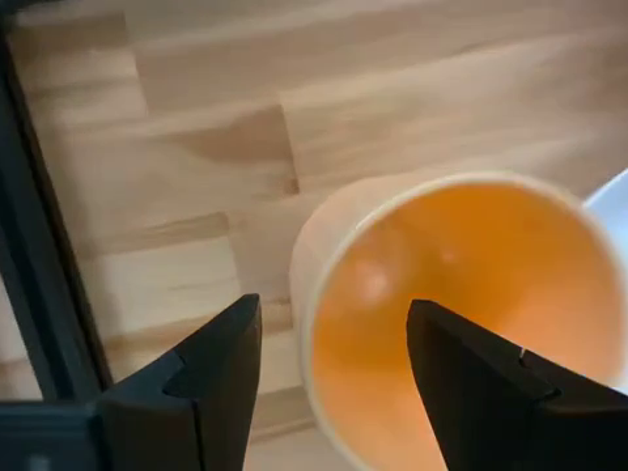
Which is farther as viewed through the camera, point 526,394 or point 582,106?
point 582,106

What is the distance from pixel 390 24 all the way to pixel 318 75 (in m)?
0.04

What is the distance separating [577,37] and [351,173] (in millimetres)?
130

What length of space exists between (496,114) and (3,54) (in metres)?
0.23

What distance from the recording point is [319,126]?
210mm

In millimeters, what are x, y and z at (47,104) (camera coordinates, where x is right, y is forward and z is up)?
(-128, 197, 63)

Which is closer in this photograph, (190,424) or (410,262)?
(190,424)

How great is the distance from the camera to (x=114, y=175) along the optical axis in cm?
20.4

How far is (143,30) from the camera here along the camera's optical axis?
0.20 m

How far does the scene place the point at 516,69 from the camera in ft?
0.70

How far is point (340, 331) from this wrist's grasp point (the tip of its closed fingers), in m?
0.04

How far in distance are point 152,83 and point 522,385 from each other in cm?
20.1

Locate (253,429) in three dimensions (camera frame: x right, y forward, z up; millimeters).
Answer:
(-33, 224, -104)

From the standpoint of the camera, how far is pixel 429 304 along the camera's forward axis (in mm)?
100

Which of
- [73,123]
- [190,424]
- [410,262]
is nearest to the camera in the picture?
[190,424]

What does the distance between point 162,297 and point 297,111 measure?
11.5 cm

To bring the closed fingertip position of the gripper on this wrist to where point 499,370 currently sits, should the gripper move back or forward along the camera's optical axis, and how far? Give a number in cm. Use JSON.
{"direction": "back", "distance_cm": 4.2}

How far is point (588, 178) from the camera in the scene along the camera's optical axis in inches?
8.73

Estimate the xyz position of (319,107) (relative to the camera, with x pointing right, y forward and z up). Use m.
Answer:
(0.003, 0.209, 0.063)

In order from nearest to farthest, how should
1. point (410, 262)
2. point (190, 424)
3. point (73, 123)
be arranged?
1. point (190, 424)
2. point (410, 262)
3. point (73, 123)

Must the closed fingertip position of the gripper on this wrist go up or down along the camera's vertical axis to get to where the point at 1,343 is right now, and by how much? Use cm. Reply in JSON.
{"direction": "down", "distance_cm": 3.1}

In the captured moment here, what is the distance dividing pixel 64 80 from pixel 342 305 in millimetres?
170

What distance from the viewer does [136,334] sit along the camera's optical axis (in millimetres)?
211

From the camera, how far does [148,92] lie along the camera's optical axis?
0.663 ft

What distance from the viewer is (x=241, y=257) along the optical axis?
0.21 metres

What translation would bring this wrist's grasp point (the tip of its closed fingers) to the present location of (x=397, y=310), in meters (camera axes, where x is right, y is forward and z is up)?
(0.024, 0.040, -0.006)
